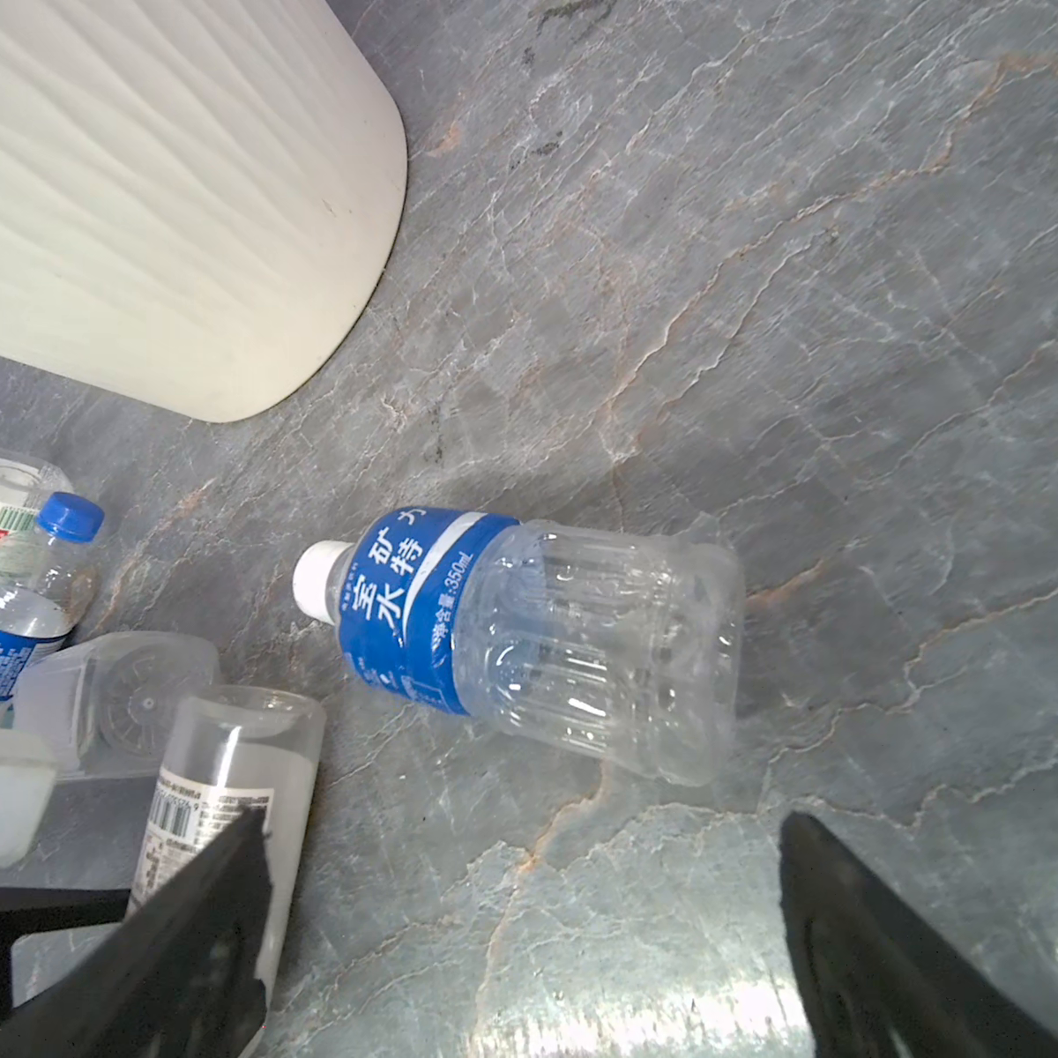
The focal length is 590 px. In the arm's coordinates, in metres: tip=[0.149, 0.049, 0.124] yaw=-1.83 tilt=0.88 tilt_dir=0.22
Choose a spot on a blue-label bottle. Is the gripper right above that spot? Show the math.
Blue-label bottle: at (492, 631)
Where the gripper would land: (691, 770)
Gap right in the image ≈ -0.042 m
Gap up in the image ≈ 0.040 m
Image right, in the arm's axes = (cos(yaw), sin(yaw)) = (cos(-1.83), sin(-1.83)) = (-0.256, -0.967)
Image up, in the arm's axes = (-sin(yaw), cos(yaw)) = (0.967, -0.256)
Move = gap right × image right + gap up × image up = -0.042 × (-0.256, -0.967) + 0.040 × (0.967, -0.256) = (0.049, 0.030) m
Goal = tip + move = (0.149, 0.049) + (0.049, 0.030) = (0.198, 0.079) m
Length of the move = √(0.049² + 0.030²) = 0.057 m
Lined up (within 0.02 m)? 0.057 ≥ 0.02, so no
